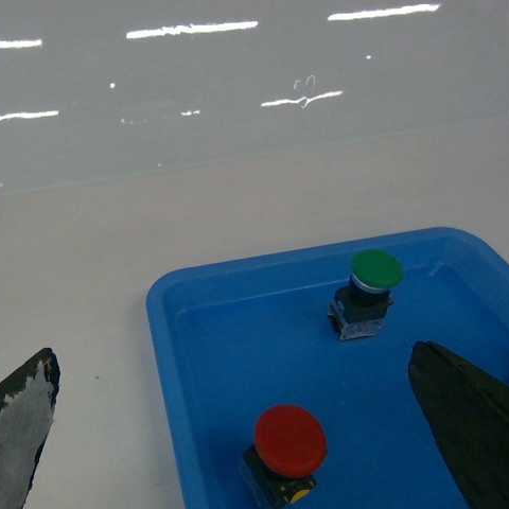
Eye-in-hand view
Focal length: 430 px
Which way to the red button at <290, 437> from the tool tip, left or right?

Right.

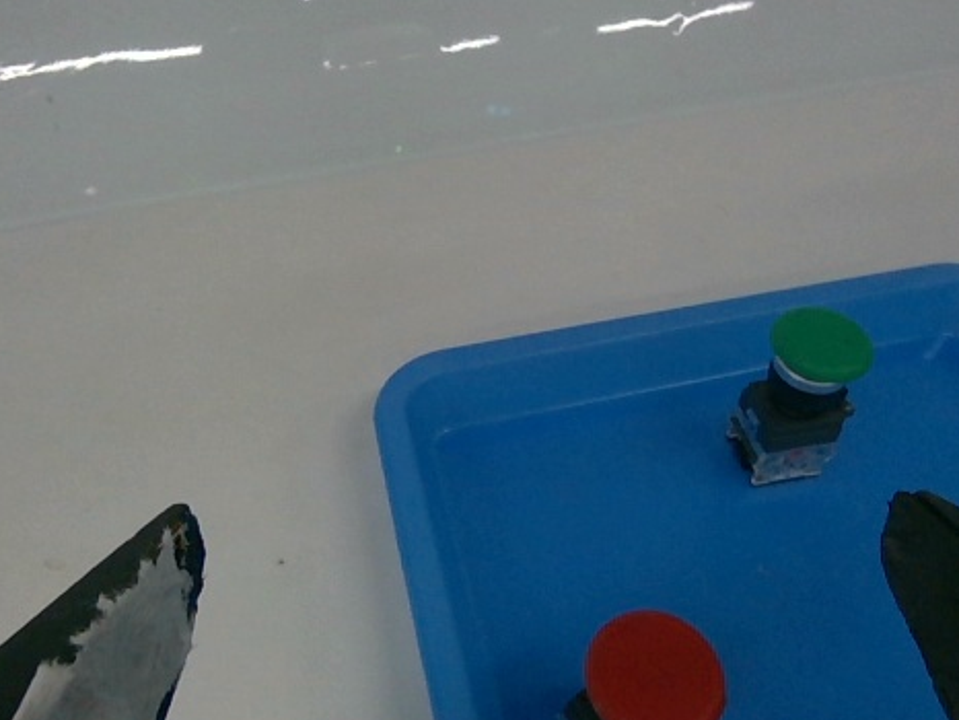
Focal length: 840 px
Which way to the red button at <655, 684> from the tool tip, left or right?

Right.

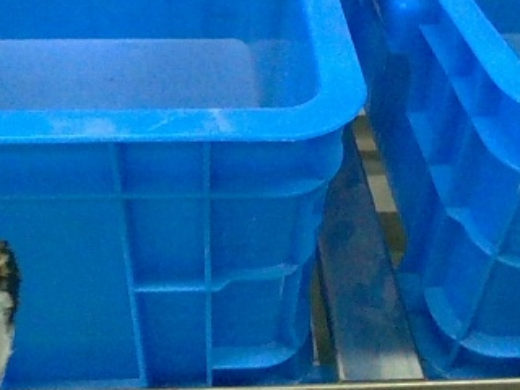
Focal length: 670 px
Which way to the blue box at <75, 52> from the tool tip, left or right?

Left.

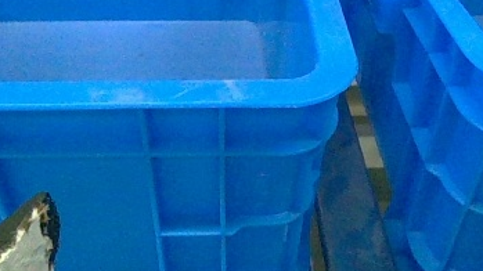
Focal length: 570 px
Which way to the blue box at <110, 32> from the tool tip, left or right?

Left.

